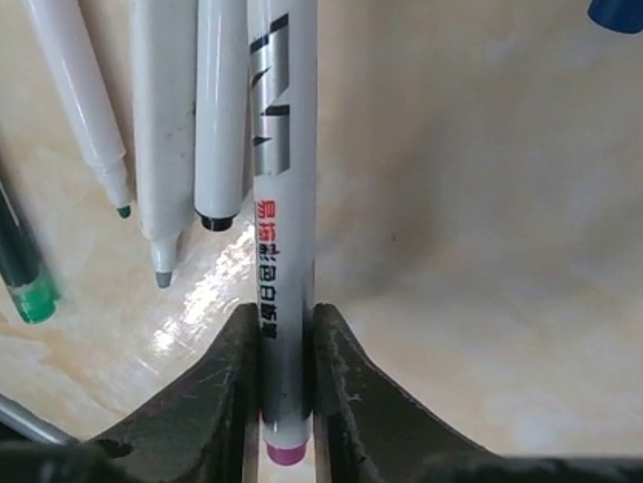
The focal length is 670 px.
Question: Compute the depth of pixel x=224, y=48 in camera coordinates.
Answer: 117 mm

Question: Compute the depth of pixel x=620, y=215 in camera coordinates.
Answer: 128 mm

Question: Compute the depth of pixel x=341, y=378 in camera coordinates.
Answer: 100 mm

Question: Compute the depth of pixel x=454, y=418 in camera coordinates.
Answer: 174 mm

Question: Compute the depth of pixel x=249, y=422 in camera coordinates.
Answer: 98 mm

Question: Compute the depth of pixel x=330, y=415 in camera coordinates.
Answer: 91 mm

